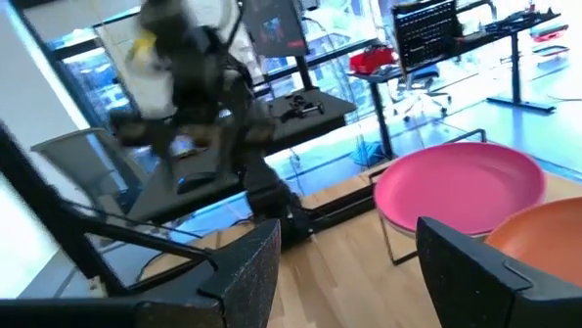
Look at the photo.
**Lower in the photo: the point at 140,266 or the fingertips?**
The point at 140,266

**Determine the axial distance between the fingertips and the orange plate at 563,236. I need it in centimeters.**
15.3 cm

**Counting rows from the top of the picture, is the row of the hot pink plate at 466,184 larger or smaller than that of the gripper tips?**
Smaller

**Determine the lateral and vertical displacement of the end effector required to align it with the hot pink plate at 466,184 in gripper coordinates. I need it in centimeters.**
Right: 18.2 cm, down: 10.0 cm

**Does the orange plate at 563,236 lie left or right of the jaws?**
Right

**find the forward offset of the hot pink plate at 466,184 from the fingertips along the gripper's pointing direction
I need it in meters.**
0.291 m

